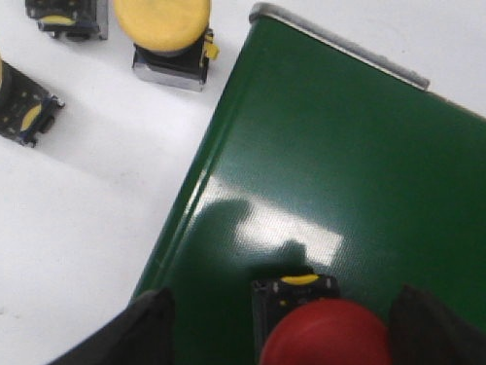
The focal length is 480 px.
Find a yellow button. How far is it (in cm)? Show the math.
Position in the image: (159, 24)
Endpoints: (121, 26), (207, 26)
Size in the image = 207 − 121 = 86 px
Real size ≈ 3.3 cm
Distance = focal length × real size ÷ size in the image = 480 × 3.3 ÷ 86 = 18.4 cm
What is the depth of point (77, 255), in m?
0.255
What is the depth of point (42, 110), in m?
0.223
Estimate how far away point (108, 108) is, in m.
0.258
